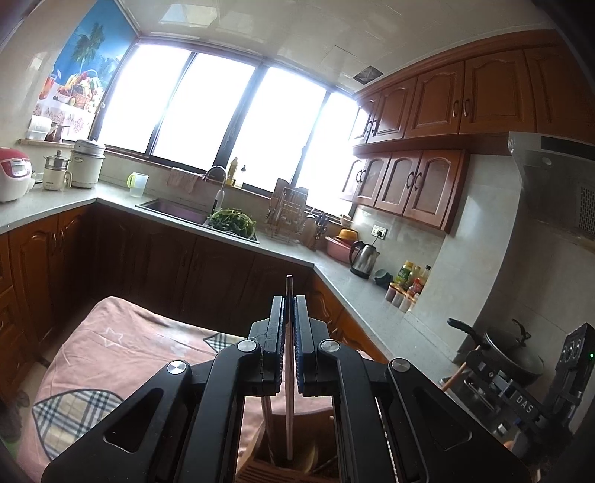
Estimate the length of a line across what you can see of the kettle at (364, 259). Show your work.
Real size ≈ 19.5 cm
Endpoints: (349, 252), (374, 264)
Size in the image = √((374 − 349)² + (264 − 252)²) = 28 px
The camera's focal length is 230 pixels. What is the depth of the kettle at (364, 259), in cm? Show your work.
Distance from the camera = focal length × real size ÷ size in the image = 230 × 19.5 ÷ 28 = 160.2 cm
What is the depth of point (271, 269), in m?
1.37
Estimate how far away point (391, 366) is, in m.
0.06
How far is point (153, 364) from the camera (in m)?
0.36
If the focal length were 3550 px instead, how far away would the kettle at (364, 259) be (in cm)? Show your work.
Distance from the camera = focal length × real size ÷ size in the image = 3550 × 19.5 ÷ 28 = 2472.3 cm
